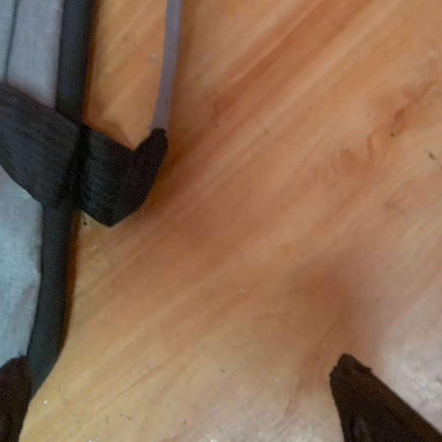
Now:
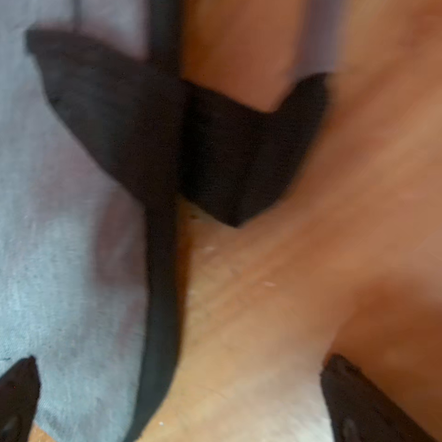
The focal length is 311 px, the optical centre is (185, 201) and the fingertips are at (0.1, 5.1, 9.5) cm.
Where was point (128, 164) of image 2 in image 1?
[35, 179]
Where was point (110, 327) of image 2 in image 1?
[7, 309]
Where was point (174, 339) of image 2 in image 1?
[63, 321]
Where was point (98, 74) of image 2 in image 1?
[17, 113]
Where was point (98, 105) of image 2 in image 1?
[19, 137]
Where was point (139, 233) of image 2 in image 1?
[38, 229]
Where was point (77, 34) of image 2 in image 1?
[6, 85]
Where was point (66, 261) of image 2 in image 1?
out of view
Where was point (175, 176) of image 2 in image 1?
[71, 191]
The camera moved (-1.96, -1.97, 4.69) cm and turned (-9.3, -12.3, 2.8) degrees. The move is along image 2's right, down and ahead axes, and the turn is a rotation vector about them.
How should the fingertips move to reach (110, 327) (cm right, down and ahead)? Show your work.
In image 1: (7, 309)
Lens distortion: small
With the camera's turn undone = (7, 309) rotated by (9.3, 12.3, -2.8) degrees = (96, 254)
Parallax in y = 254 − 327 = -73 px
Pixels from centre = 254 − 201 = 53 px
Depth = (focal length × move down − pixels from centre × move ahead) ÷ parallax = (311 × (-1.97) − 53 × 4.69) ÷ (-73) = (-612.67 − 248.57) ÷ (-73) = -861.24 ÷ (-73) = 11.8 cm
Right of the camera ≈ -2.8 cm
Down from the camera ≈ 4.5 cm
From the fingertips = (right, down, depth) − fingertips = (-2.8, 4.5, 11.8) − (0.1, 5.1, 9.5) = (-2.9, -0.6, 2.3) cm
Would the fingertips close on that exact spot? no
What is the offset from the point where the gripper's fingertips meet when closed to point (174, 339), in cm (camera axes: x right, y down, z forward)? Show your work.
In image 1: (63, 321)
Lens distortion: small
With the camera's turn undone = (63, 321) rotated by (9.3, 12.3, -2.8) degrees = (143, 265)
Parallax in y = 265 − 339 = -74 px
Pixels from centre = 265 − 201 = 64 px
Depth = (focal length × move down − pixels from centre × move ahead) ÷ parallax = (311 × (-1.97) − 64 × 4.69) ÷ (-74) = (-612.67 − 300.16) ÷ (-74) = -912.83 ÷ (-74) = 12.3 cm
Right of the camera ≈ -0.4 cm
Down from the camera ≈ 5.1 cm
From the fingertips = (right, down, depth) − fingertips = (-0.4, 5.1, 12.3) − (0.1, 5.1, 9.5) = (-0.5, 0.0, 2.8) cm
Would the fingertips close on that exact spot? no
